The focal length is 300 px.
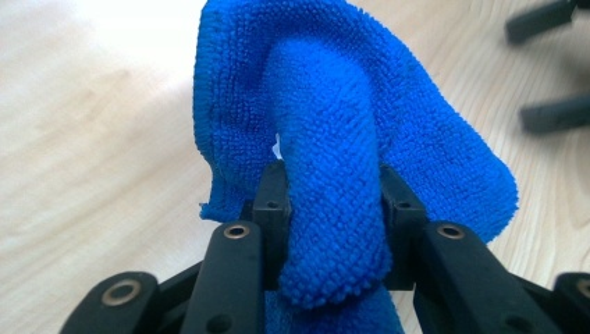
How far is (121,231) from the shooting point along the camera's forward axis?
0.148 meters

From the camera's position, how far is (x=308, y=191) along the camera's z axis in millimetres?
80

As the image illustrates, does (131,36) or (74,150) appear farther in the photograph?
(131,36)

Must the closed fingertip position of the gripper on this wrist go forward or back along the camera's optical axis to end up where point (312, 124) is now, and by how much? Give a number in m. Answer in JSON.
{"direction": "back", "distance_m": 0.026}

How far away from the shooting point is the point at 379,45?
3.85 inches

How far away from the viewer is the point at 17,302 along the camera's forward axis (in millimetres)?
129

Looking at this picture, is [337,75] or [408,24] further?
[408,24]

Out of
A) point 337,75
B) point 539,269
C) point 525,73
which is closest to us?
point 337,75

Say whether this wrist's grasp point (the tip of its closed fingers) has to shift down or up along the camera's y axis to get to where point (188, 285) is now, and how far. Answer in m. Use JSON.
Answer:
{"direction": "down", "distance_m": 0.020}

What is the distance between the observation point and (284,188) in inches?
3.37

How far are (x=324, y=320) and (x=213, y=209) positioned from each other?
7.9cm

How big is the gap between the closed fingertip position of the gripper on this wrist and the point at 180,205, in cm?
8.3

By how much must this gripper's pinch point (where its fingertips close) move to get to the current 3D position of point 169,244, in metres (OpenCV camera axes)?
(-0.071, 0.030, 0.034)

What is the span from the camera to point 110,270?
139 millimetres

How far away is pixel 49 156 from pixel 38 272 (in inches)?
2.50

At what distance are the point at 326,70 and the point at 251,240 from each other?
58 mm

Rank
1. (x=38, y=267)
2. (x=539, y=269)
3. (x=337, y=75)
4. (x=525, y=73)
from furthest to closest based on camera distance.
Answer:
(x=525, y=73) → (x=539, y=269) → (x=38, y=267) → (x=337, y=75)

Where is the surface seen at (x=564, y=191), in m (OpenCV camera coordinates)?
(0.165, 0.015, 0.184)

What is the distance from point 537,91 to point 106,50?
0.317m

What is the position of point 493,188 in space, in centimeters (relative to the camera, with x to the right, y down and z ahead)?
(6.9, 0.7, 10.4)

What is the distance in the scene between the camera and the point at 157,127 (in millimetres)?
180

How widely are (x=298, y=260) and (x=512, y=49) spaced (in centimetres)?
28.4

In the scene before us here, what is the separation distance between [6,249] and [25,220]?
1.4 centimetres

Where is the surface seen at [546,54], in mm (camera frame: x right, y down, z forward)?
(211, -94, 252)

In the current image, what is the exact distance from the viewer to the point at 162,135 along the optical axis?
17.7cm

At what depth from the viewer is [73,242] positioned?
143 millimetres

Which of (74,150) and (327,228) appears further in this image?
(74,150)
